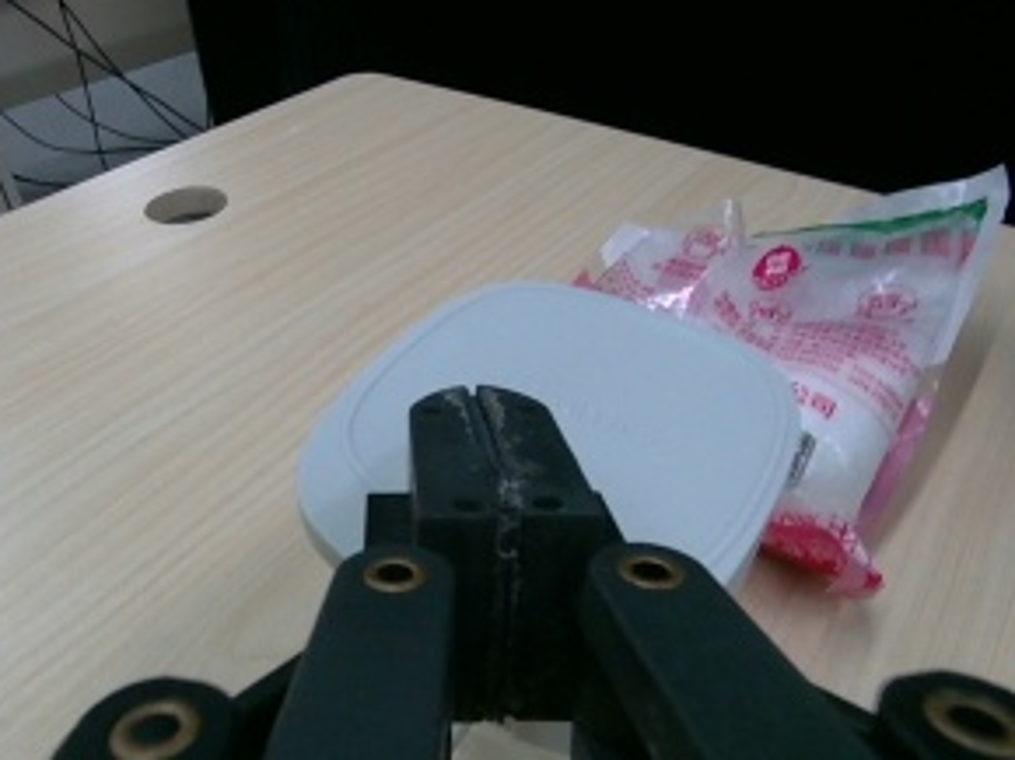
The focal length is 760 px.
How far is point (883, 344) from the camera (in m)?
0.259
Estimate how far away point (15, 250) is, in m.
0.419
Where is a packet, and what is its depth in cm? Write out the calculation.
Pixel: (841, 295)
Endpoints: (597, 272), (935, 385)
Apparent size = sqrt((935 - 597)^2 + (385 - 272)^2) = 356 px
Physical size: about 14.2 cm
Distance from the camera = focal length * physical size / apparent size = 760 * 14.2 / 356 = 30.3 cm
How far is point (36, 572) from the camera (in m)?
0.251
